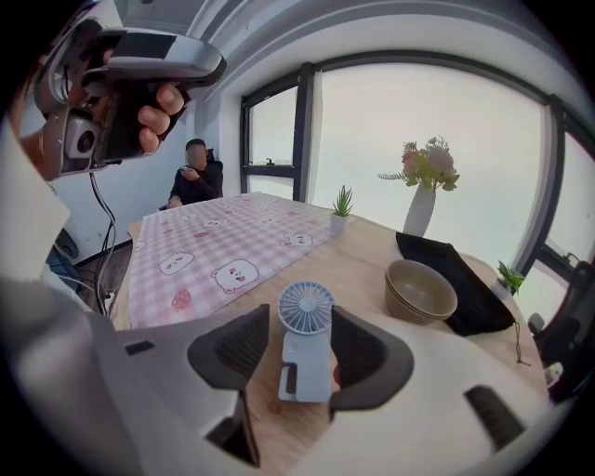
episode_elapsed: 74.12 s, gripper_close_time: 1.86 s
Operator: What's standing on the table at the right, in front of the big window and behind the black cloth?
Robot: It's a white vase holding a bunch of flowers.
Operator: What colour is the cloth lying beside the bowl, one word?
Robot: Black
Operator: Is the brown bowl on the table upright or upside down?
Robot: upright
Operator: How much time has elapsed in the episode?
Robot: 74.12 s
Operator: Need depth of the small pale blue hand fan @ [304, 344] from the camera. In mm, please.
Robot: 118mm.
